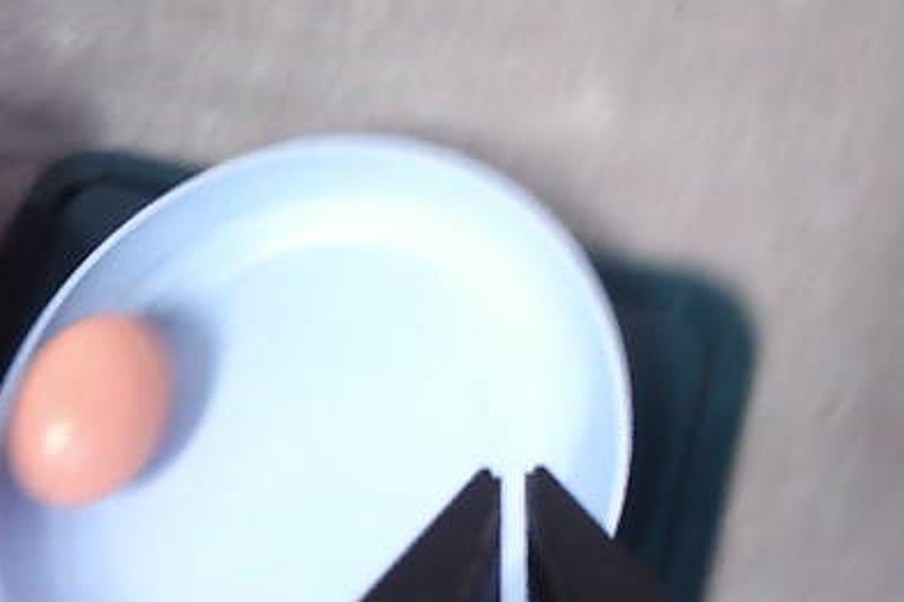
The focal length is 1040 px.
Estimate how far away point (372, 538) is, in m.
0.321
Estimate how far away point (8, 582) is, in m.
0.307
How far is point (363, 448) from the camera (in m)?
0.332
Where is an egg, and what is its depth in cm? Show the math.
Location: (91, 407)
Endpoints: (65, 503), (117, 314)
Size in pixels = sqrt((117 - 65)^2 + (503 - 314)^2) = 196 px
True size ≈ 5.8 cm
Depth = focal length * true size / size in pixels = 1040 * 5.8 / 196 = 30.8 cm
